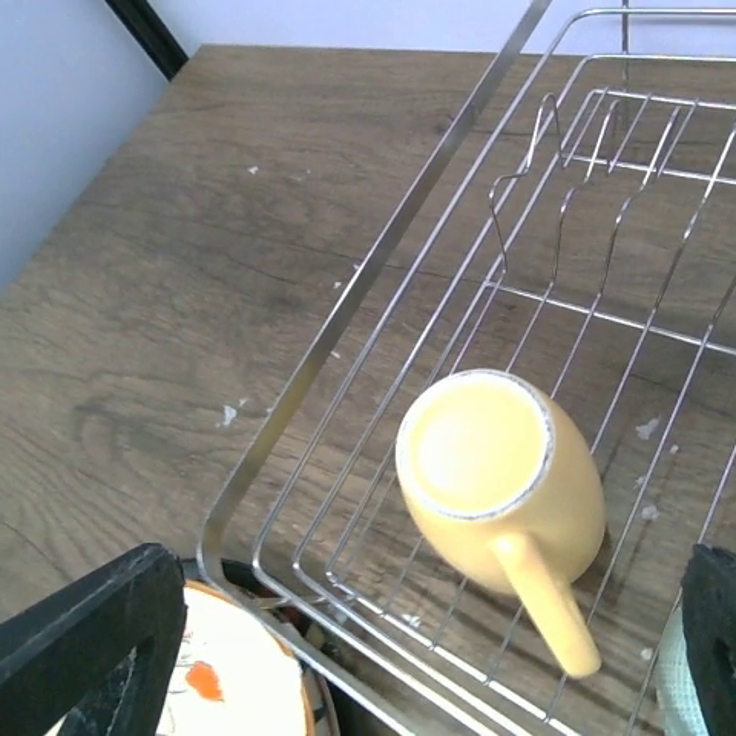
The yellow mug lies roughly eleven centimetres from the fingertips.
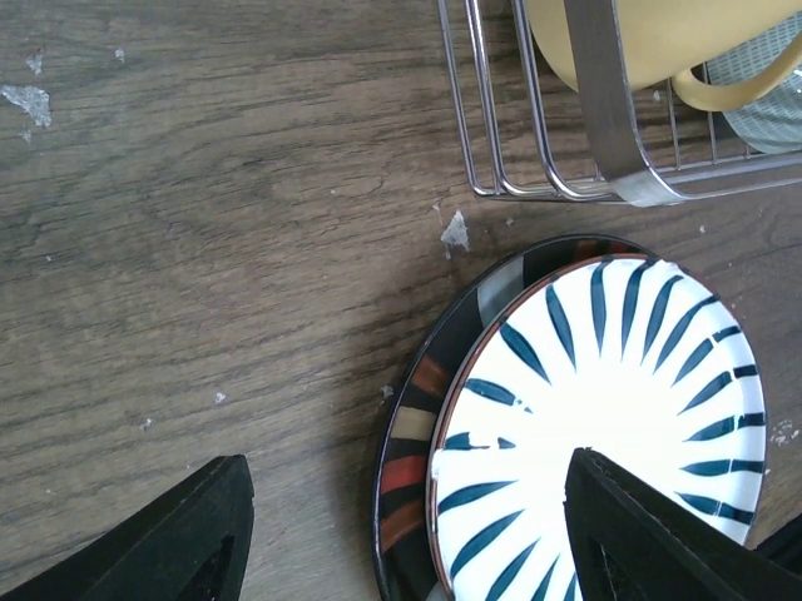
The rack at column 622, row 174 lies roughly nine centimetres from the fingertips.
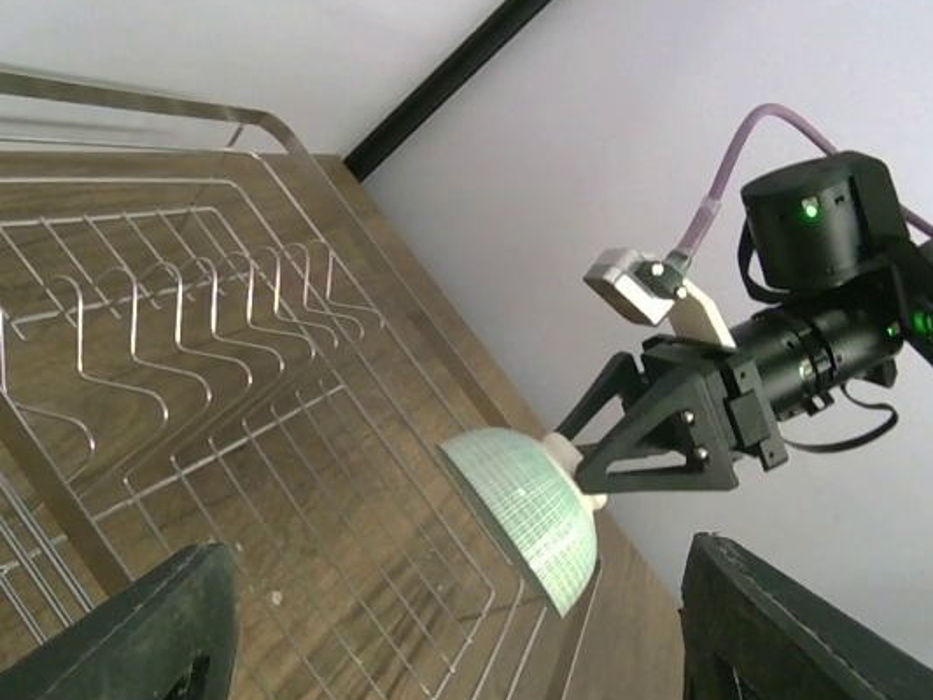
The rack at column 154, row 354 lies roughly thirty-nine centimetres from the fingertips.
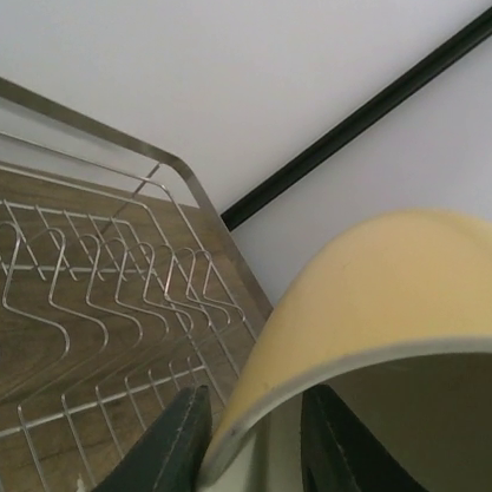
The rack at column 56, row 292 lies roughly thirty-two centimetres from the fingertips.
